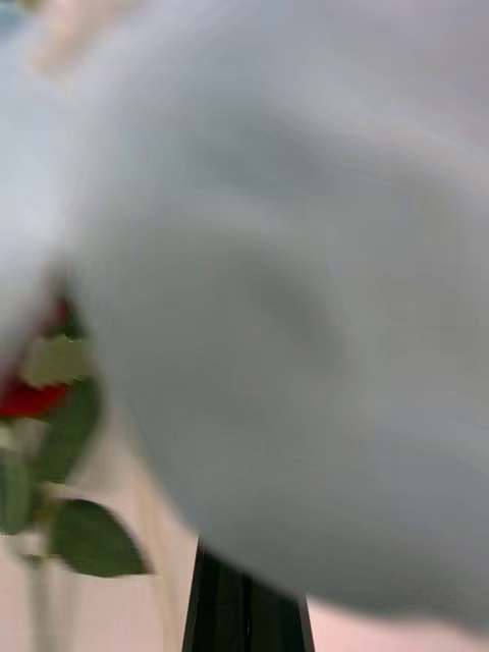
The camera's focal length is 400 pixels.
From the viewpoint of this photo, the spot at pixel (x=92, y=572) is 211 mm away.
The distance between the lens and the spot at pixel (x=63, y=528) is 217 mm.
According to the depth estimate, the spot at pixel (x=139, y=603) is 204 mm from the camera.
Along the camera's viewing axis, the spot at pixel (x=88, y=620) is 213 mm out.
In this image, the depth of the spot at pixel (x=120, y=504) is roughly 209 mm.
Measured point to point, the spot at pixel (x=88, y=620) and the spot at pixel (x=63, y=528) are 50 mm apart.
